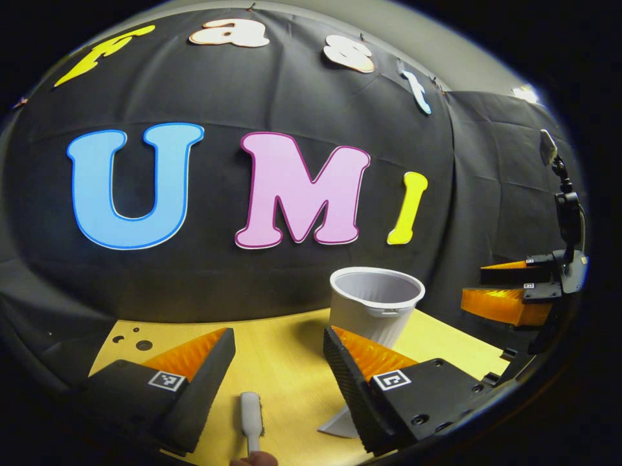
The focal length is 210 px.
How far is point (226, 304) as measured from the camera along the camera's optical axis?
0.427 m

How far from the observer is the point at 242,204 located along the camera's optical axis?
37.3 cm

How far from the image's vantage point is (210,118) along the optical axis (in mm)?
290

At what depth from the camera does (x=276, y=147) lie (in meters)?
0.370

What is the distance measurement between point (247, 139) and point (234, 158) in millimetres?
50

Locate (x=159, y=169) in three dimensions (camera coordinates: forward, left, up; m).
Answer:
(0.270, 0.253, 0.129)

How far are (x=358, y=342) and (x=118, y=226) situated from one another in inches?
16.41

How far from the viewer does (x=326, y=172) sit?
1.439 feet

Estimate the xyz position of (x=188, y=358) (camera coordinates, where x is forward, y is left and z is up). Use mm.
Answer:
(79, 64, -79)

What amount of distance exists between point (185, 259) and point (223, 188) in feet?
0.582

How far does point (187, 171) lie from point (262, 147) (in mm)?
149

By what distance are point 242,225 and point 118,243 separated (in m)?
0.256

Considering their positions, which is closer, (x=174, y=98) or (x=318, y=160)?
(x=174, y=98)

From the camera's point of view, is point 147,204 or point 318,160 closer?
point 147,204

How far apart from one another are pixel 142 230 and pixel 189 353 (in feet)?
1.041

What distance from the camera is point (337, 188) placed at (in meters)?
0.465

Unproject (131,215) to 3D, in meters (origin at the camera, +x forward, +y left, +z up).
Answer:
(0.266, 0.315, 0.039)

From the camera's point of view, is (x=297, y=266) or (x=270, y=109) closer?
(x=270, y=109)

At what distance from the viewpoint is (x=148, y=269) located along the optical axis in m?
0.310

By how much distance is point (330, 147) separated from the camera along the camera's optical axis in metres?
0.427

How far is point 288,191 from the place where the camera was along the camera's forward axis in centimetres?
40.9
